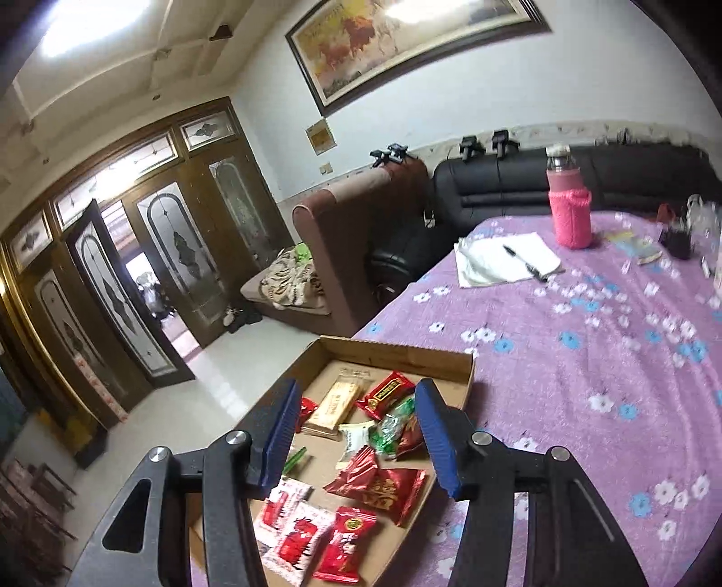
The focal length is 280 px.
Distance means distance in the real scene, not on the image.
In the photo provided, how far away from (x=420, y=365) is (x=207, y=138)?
11.418 feet

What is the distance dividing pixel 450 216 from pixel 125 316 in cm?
278.3

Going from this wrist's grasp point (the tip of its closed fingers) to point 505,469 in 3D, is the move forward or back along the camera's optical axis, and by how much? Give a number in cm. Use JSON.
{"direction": "back", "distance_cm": 7.1}

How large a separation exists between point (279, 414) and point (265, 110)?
3315 mm

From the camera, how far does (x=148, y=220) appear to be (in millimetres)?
2184

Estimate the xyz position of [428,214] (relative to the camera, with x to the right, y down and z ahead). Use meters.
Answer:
(0.437, -0.590, 1.576)

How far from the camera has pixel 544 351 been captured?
254 millimetres

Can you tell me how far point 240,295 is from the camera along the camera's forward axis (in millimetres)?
2902

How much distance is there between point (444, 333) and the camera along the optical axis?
350 millimetres

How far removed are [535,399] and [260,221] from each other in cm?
335.9

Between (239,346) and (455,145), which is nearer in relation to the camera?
(455,145)

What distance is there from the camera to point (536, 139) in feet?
3.55

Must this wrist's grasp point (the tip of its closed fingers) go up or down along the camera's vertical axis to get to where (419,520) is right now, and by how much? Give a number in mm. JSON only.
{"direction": "down", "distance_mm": 128}

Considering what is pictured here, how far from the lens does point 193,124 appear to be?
2.25 m

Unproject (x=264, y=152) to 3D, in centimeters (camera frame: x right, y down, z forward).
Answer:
(-111.2, -190.4, 279.7)

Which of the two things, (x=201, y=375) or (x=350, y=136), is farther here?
(x=201, y=375)

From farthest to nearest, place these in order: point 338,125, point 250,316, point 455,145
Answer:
point 250,316, point 338,125, point 455,145

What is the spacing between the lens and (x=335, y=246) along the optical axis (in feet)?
4.40

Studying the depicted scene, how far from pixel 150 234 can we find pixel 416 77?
2.80m

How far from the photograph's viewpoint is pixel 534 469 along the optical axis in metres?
0.06

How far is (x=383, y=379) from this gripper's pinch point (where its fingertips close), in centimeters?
19.2

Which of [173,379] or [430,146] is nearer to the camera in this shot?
[430,146]

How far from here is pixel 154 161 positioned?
2075mm

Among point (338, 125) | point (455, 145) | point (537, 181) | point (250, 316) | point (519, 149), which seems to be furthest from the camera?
point (250, 316)

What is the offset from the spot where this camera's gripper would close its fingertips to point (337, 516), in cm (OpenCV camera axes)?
(-1.7, 12.8, 4.8)

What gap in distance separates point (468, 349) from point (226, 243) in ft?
10.20

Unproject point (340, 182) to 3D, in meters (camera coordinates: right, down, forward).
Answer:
(-0.084, -0.672, 1.338)
